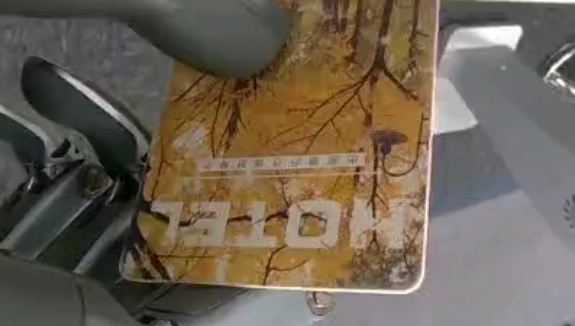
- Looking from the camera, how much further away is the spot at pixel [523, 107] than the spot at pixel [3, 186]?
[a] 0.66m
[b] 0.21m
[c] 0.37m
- c
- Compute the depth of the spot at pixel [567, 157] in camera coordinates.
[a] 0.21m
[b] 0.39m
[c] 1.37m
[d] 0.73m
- c
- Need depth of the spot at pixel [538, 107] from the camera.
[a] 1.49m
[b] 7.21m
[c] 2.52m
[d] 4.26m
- a
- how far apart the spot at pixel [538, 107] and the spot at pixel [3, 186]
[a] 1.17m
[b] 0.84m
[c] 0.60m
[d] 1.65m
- a
